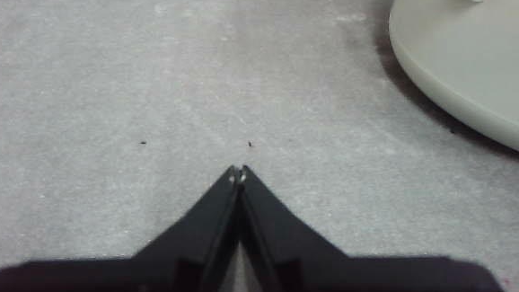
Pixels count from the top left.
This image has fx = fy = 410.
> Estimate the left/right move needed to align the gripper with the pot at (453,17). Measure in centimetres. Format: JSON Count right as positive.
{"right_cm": 13.4}
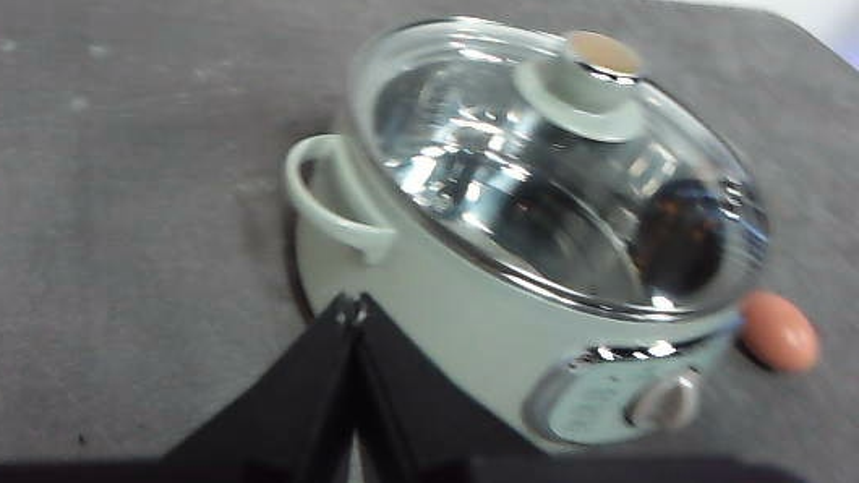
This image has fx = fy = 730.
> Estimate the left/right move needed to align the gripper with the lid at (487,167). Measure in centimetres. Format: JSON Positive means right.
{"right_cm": 9.2}
